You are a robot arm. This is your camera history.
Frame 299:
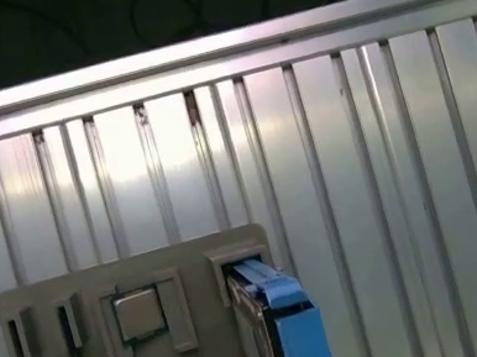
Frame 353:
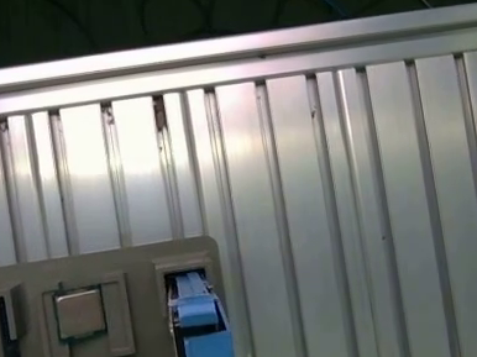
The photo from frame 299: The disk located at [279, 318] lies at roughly 0.218 m from the camera.
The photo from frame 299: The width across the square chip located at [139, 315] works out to 0.032 m.
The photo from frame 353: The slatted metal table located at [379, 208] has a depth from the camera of 0.383 m.
